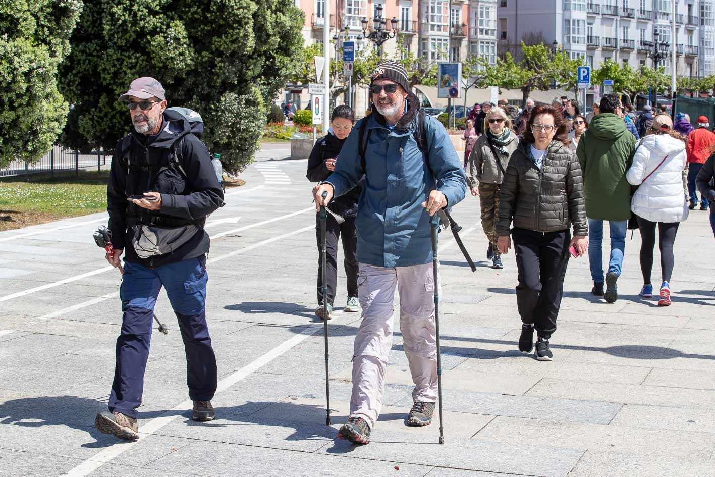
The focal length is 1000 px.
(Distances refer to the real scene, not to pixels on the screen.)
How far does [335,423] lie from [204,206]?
1.40 metres

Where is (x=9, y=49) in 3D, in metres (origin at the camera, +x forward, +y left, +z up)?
(14.80, 5.17, 2.81)

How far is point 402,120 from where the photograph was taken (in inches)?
208

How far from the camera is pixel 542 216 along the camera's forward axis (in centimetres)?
703

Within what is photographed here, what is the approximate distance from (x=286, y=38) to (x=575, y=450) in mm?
18927

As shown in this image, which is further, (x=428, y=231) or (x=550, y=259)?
(x=550, y=259)

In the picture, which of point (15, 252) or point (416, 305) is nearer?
point (416, 305)

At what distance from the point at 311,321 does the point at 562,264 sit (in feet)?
7.60

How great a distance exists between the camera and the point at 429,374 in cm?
550

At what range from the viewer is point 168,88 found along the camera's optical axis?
2233 centimetres

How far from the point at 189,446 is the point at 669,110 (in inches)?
1093

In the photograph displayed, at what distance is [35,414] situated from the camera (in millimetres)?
5680

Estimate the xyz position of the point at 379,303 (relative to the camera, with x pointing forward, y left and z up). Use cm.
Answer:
(530, -12, -34)

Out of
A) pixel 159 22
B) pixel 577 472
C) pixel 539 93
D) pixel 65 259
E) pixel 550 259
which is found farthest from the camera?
pixel 539 93

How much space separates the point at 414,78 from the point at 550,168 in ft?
188

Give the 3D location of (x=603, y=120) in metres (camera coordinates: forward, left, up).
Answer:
(9.18, -2.27, 1.08)

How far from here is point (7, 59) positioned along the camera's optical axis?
1485cm

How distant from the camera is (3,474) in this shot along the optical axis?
4.67 metres

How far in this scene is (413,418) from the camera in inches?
213

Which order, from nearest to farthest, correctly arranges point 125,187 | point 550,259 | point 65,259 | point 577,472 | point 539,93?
point 577,472 → point 125,187 → point 550,259 → point 65,259 → point 539,93

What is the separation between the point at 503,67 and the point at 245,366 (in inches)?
2585

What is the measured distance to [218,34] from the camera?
21594mm

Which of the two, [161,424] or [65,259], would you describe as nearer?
[161,424]
